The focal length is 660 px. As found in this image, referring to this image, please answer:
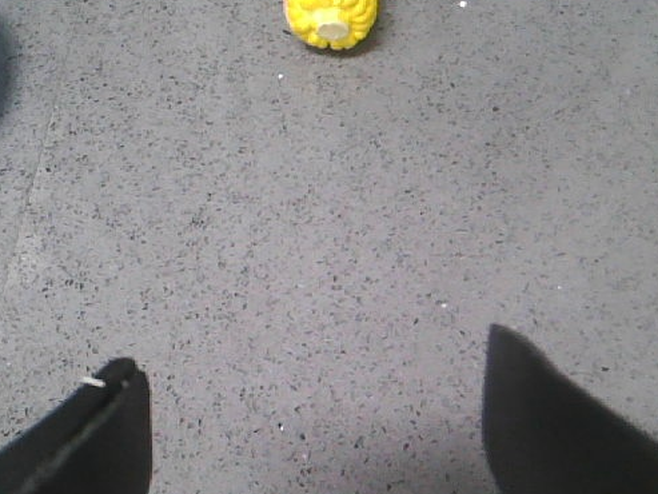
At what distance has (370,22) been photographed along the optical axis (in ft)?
1.158

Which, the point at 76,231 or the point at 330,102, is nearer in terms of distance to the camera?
the point at 76,231

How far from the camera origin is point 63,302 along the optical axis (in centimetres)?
29.3

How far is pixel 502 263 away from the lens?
1.015 feet

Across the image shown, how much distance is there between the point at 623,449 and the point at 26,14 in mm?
398

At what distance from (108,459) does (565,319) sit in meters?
0.243

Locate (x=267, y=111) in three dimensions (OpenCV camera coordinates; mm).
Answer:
(-33, -73, 348)

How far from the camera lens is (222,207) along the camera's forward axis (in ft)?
1.047

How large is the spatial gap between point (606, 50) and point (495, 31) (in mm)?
62

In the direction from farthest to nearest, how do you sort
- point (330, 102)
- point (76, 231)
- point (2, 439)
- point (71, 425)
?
point (330, 102), point (76, 231), point (2, 439), point (71, 425)

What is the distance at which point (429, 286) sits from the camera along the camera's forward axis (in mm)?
303

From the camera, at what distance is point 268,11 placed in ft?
1.261

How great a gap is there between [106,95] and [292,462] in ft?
0.707

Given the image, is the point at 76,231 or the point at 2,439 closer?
the point at 2,439

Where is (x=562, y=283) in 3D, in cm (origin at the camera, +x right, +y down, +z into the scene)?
(10.6, 1.7, 30.5)

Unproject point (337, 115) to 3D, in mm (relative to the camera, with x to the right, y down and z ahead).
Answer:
(4, -70, 349)

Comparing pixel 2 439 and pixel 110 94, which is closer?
pixel 2 439

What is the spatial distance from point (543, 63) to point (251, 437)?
0.839 feet

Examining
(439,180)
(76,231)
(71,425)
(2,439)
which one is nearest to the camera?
(71,425)

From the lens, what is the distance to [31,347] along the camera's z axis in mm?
283

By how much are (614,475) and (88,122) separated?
0.322 m

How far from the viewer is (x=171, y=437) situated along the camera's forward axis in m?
0.268

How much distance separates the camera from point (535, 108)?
0.355m
